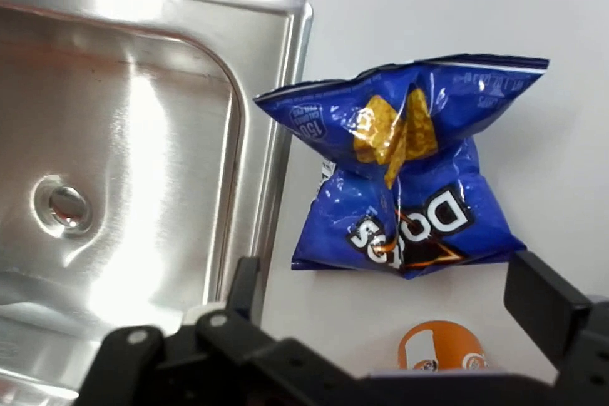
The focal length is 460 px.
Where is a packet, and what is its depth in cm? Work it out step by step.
Position in the image: (378, 119)
Edge pixels: (398, 64), (417, 159)
Size in pixels = √((417 - 398)² + (159 - 64)²) = 97 px
Physical size ≈ 4.9 cm
Depth = focal length × physical size / size in pixels = 460 × 4.9 / 97 = 23.2 cm
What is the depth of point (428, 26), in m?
0.275
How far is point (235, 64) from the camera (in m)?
0.283
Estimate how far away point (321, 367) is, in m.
0.091
